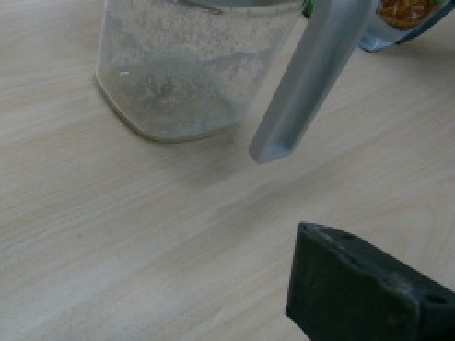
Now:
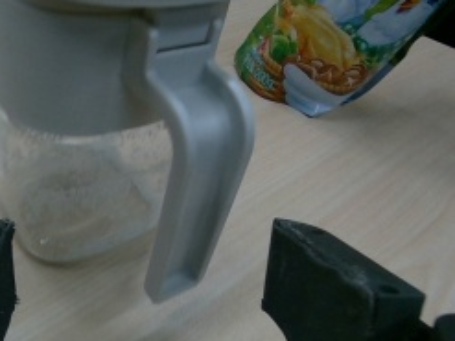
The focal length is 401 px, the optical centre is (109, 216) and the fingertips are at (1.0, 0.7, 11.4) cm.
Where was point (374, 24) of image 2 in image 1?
out of view
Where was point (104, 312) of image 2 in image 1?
[202, 180]
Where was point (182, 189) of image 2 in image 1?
[319, 40]
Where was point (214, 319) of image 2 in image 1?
[293, 196]
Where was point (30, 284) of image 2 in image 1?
[137, 156]
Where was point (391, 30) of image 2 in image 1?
out of view
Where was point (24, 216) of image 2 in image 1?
[127, 99]
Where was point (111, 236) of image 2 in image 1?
[202, 125]
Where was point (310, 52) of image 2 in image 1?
out of view
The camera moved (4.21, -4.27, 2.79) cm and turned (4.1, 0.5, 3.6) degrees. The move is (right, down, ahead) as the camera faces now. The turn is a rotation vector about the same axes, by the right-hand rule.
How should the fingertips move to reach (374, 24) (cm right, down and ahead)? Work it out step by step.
In image 1: out of view, so can't triangulate
Depth by eye ≈ 22.5 cm
Right of the camera ≈ 15.1 cm
Down from the camera ≈ -10.9 cm
From the fingertips = (right, down, depth) - fingertips = (15.1, -10.9, 22.5) - (1.0, 0.7, 11.4) = (14.1, -11.6, 11.1) cm
Would closing now pinch that exact spot? no
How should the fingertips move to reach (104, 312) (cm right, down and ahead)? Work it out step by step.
In image 1: (202, 180)
Lens distortion: small
Without the rotation = (202, 180) rotated by (-4.1, -0.5, -3.6) degrees = (196, 203)
Shift in y = 203 - 312 = -109 px
Pixels from centre = 203 - 216 = -13 px
Depth = (focal length * move down - pixels from centre * move ahead) / shift = (401 * (-4.27) - (-13) * 2.79) / (-109) = (-1712.27 - (-36.27)) / (-109) = -1676 / (-109) = 15.4 cm
Right of the camera = (x - centre x) * depth / focal length = (104 - 109) * 15.4 / 401 = -0.2 cm
Down from the camera = (y - centre y) * depth / focal length = (312 - 216) * 15.4 / 401 = 3.7 cm
From the fingertips = (right, down, depth) - fingertips = (-0.2, 3.7, 15.4) - (1.0, 0.7, 11.4) = (-1.2, 3.0, 4.0) cm
Would closing now pinch that exact spot? no
